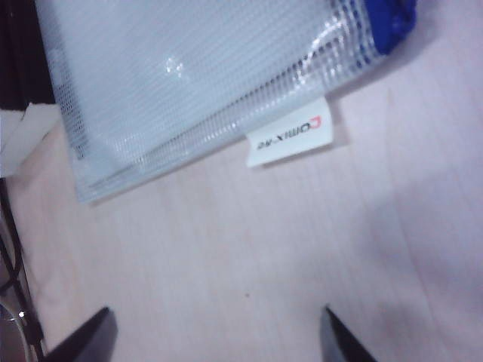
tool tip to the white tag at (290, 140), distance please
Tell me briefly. The separation between the fingertips and the white tag at (290, 140) measures 6.8 cm.
